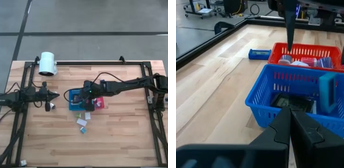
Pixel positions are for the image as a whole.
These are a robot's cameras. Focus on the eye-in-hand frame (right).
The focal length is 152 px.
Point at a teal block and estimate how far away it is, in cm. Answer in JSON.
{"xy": [328, 93], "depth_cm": 24.5}
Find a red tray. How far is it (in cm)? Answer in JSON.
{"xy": [312, 49], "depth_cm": 36.6}
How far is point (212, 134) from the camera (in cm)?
22.6
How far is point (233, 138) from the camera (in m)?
0.221
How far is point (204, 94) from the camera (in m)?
0.299
